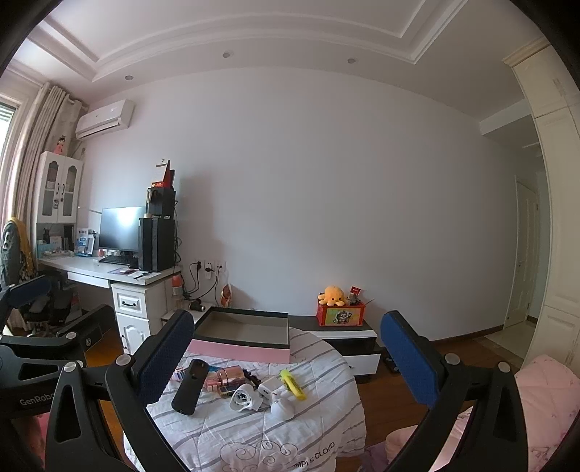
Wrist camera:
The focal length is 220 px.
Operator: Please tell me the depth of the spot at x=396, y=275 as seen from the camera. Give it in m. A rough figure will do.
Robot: I'd say 1.68 metres.
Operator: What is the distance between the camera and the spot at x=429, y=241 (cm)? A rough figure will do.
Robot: Roughly 168 centimetres.
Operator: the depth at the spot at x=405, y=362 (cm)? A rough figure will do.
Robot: 8 centimetres.
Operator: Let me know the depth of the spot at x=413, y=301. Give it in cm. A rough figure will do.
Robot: Close to 170 centimetres.
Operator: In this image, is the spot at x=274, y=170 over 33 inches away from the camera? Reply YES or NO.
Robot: YES.
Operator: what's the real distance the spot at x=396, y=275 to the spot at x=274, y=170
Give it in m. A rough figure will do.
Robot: I'd say 1.29 metres.
